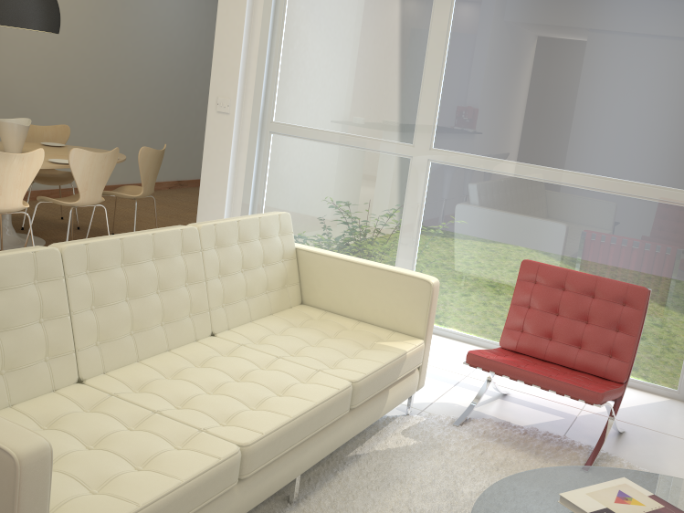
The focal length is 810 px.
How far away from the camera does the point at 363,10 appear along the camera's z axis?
5.60m

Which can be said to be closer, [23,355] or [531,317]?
[23,355]

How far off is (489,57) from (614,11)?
32.4 inches

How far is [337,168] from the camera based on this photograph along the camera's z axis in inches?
231

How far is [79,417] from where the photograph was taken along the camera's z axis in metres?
2.70

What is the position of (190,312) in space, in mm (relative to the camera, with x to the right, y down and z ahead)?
(-657, 242, 3540)

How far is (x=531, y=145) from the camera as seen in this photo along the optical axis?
517 cm

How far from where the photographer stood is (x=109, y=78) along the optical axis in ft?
29.8

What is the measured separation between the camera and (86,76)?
880 cm

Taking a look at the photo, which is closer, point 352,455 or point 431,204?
point 352,455

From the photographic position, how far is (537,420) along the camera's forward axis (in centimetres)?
434

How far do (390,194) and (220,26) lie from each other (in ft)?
5.92

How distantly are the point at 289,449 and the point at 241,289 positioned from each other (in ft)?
3.65

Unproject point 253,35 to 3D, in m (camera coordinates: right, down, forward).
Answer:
(-0.66, -1.64, 5.97)

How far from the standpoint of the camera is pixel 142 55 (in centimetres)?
947

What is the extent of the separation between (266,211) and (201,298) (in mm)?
2651

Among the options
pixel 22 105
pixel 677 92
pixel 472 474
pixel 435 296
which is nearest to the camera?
pixel 472 474

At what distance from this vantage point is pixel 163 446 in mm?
2596

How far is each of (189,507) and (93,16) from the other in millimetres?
7436

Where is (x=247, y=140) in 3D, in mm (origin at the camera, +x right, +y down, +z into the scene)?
(-717, -882, 6118)

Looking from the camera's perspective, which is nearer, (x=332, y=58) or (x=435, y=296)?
(x=435, y=296)

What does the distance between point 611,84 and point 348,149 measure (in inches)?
73.6

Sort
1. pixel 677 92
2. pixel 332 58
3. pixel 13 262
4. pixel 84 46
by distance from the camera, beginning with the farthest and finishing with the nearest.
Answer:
pixel 84 46 > pixel 332 58 > pixel 677 92 > pixel 13 262
